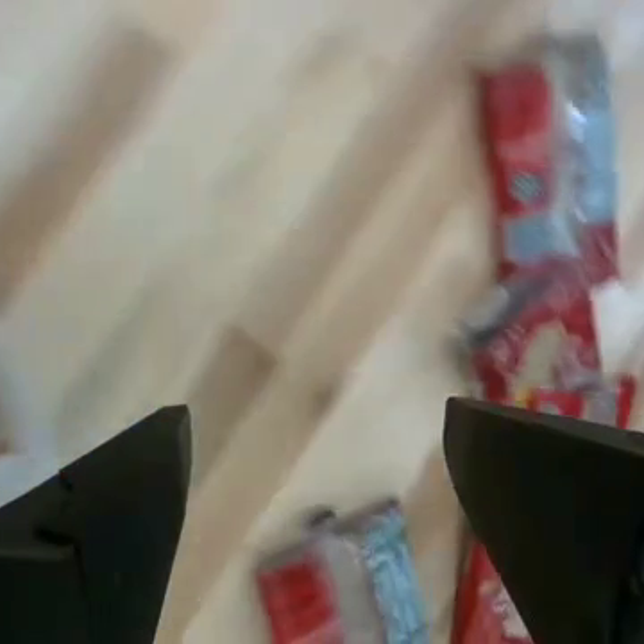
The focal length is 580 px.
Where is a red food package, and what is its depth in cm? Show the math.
Position in the image: (530, 346)
Edges: (510, 282), (546, 387)
Apparent span = √((546 - 510)² + (387 - 282)²) = 111 px
Actual span ≈ 7.8 cm
Depth = focal length × actual span / apparent span = 580 × 7.8 / 111 = 40.8 cm
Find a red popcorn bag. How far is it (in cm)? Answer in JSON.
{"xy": [546, 99], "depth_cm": 38.2}
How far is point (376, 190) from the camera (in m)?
0.365
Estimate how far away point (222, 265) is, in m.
0.323
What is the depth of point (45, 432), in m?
0.285
